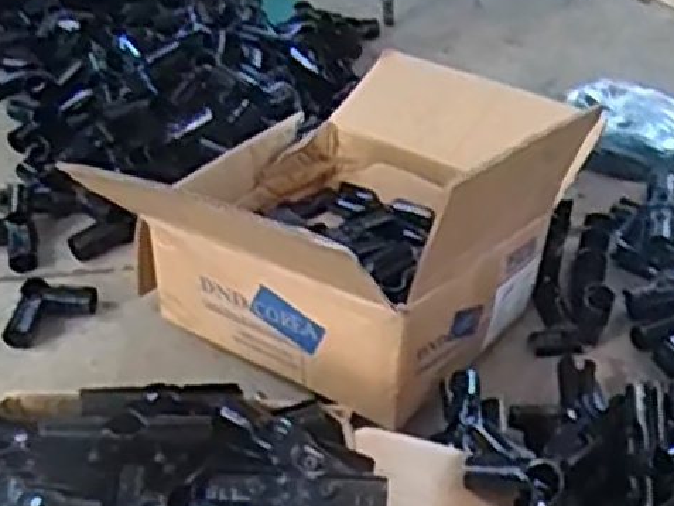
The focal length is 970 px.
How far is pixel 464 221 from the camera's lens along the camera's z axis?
0.820 m

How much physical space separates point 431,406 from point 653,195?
1.471ft

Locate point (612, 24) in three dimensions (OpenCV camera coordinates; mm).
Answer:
(462, -382, 1614)

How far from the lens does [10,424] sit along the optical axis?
80.0cm

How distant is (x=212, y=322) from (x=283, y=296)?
4.53 inches

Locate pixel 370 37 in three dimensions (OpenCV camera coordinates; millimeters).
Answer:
(51, -326, 1467)

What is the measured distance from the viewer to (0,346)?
3.469 ft

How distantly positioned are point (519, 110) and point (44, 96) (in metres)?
0.674

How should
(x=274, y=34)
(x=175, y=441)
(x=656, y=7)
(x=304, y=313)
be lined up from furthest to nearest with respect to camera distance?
(x=656, y=7) > (x=274, y=34) > (x=304, y=313) > (x=175, y=441)

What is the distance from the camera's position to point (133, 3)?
1577 mm

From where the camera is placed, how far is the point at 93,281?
1.122 m

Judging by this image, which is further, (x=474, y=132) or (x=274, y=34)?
(x=274, y=34)

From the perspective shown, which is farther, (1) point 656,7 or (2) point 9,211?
(1) point 656,7

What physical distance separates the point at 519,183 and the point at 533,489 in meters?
0.279

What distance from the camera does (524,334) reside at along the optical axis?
41.77 inches

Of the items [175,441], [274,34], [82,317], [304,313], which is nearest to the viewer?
[175,441]

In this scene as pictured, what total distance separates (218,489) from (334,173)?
0.514 meters

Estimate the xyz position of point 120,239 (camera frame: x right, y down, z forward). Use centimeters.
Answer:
(-25.2, -1.6, 114.2)

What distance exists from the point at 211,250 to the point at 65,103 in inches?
19.51

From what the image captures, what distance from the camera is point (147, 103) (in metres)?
1.258

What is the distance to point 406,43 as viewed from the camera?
1.560m

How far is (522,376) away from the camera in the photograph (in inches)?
40.04

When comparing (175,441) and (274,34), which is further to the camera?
(274,34)
